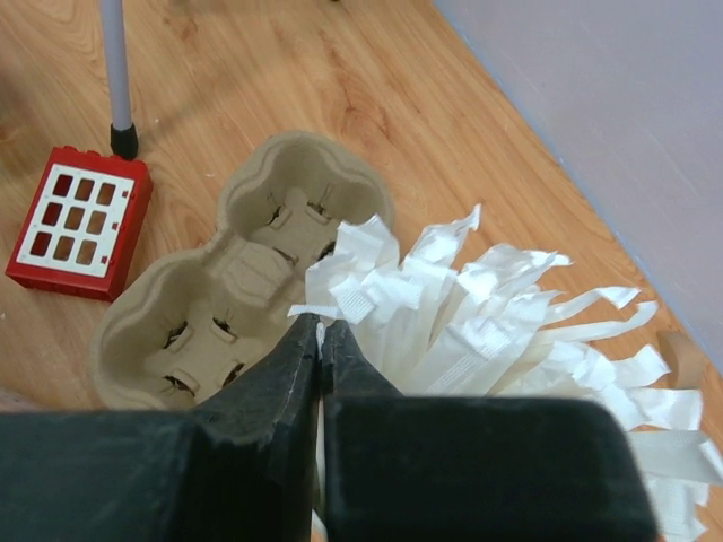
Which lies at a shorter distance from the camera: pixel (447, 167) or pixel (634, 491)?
pixel (634, 491)
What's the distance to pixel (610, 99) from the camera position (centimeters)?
approximately 40.3 centimetres
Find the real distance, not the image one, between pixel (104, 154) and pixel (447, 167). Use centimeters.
approximately 28.6 centimetres
